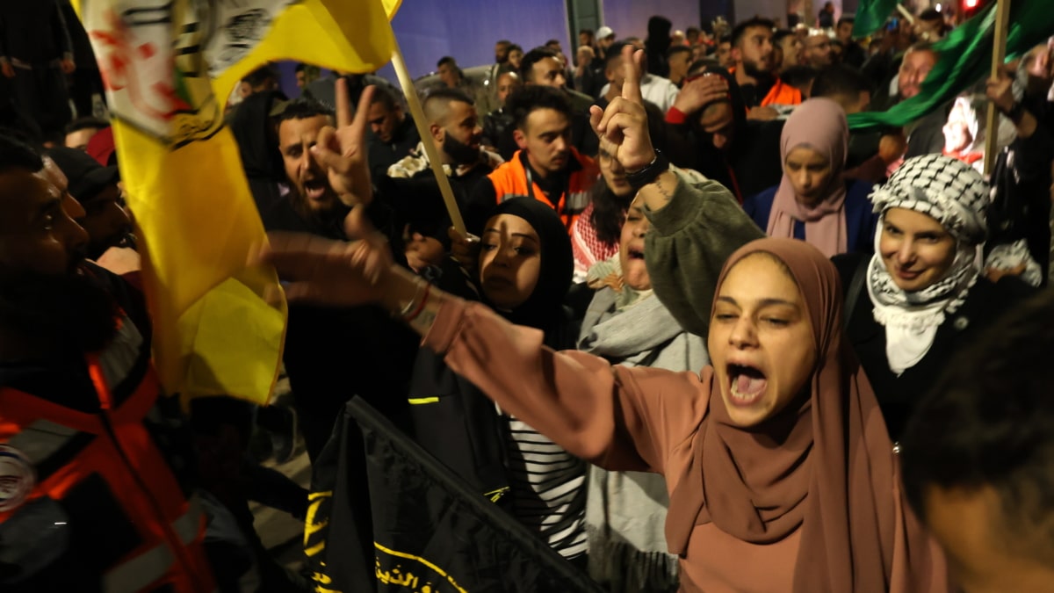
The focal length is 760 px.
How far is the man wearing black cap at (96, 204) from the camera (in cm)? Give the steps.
Opposite edges: (53, 147), (98, 259)
Actual size ≈ 36.5 cm
Size in pixels = √((98 - 53)² + (259 - 147)²) = 121 px
Distance from the camera = focal length × actual size / size in pixels = 760 × 36.5 / 121 = 229.3 cm
